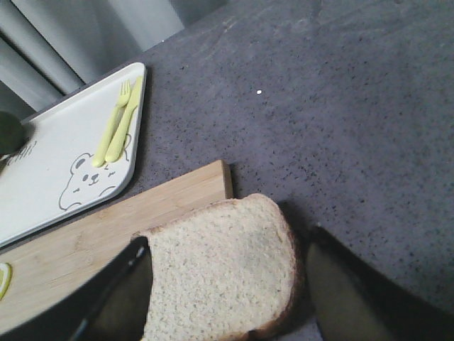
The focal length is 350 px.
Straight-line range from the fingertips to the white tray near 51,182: 0.444 meters.
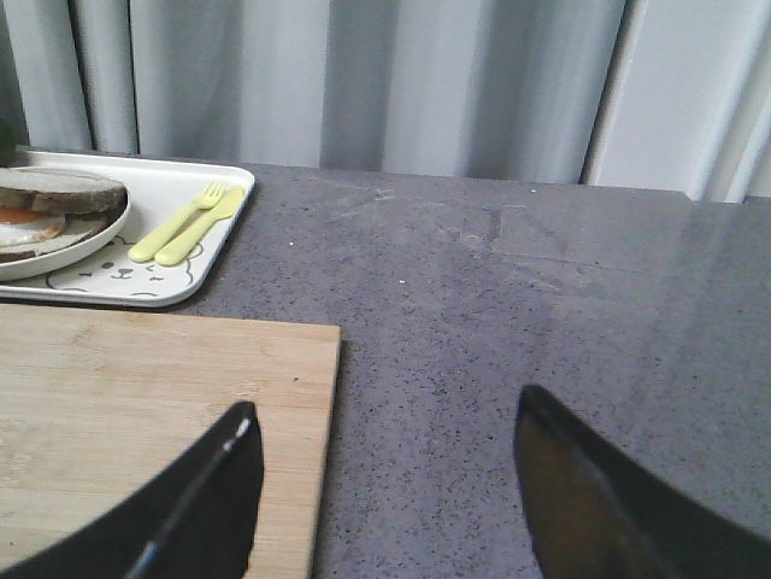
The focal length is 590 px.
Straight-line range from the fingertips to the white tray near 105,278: 0.437 meters.
